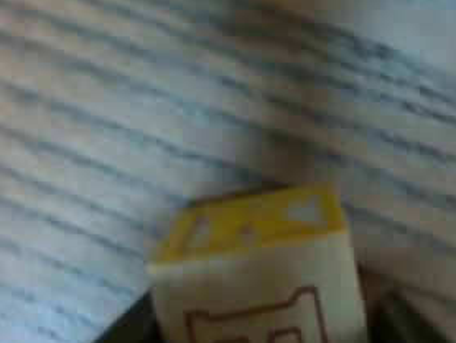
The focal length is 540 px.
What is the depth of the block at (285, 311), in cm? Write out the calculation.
True span: about 2.9 cm
Edge pixels: (162, 334), (361, 298)
Span in pixels = sqrt((361 - 162)^2 + (334 - 298)^2) = 202 px
Distance = focal length * true span / span in pixels = 540 * 2.9 / 202 = 7.8 cm
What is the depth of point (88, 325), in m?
0.108
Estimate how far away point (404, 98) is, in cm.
10.1
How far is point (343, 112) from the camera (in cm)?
10.2
